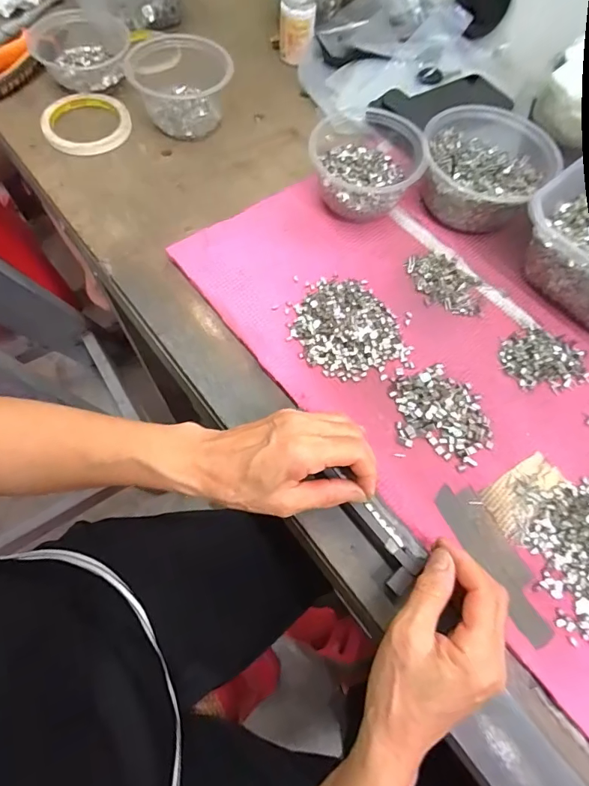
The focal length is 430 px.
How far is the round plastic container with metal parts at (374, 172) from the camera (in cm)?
45.3
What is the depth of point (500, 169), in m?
0.431
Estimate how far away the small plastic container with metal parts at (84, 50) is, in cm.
52.5
